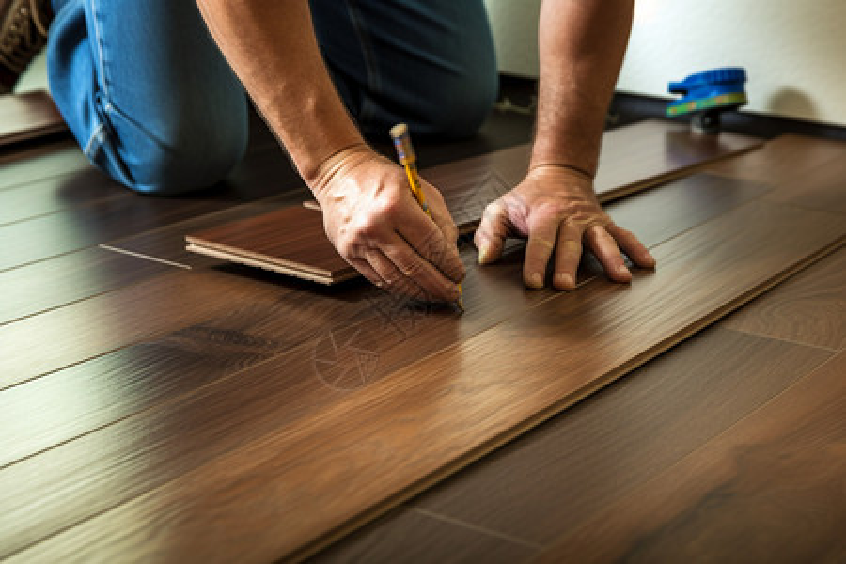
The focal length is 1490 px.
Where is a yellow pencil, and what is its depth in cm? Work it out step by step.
Location: (412, 175)
Endpoints: (395, 126), (463, 309)
Span in pixels = √((463 − 395)² + (309 − 126)²) = 195 px
Real span ≈ 15.7 cm
Depth = focal length × real span ÷ span in pixels = 1490 × 15.7 ÷ 195 = 120.0 cm
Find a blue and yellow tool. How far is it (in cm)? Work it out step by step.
Location: (709, 96)
Endpoints: (668, 115), (745, 78)
Span in pixels = √((745 − 668)² + (115 − 78)²) = 85 px
Real span ≈ 10.8 cm
Depth = focal length × real span ÷ span in pixels = 1490 × 10.8 ÷ 85 = 189.3 cm
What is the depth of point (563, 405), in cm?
114.0
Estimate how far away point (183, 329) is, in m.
1.286
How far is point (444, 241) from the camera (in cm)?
124.0
